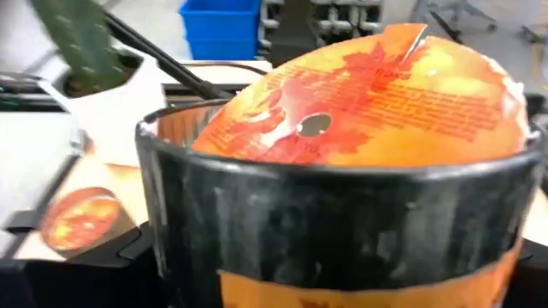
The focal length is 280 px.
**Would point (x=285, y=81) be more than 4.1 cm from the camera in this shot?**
Yes

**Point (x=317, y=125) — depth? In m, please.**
0.065 m

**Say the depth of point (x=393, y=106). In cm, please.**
6.1 cm

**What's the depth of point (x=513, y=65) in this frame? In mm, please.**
2137 mm

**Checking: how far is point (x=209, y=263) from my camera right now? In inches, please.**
2.1 in

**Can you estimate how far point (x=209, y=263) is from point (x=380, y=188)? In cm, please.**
3.4 cm

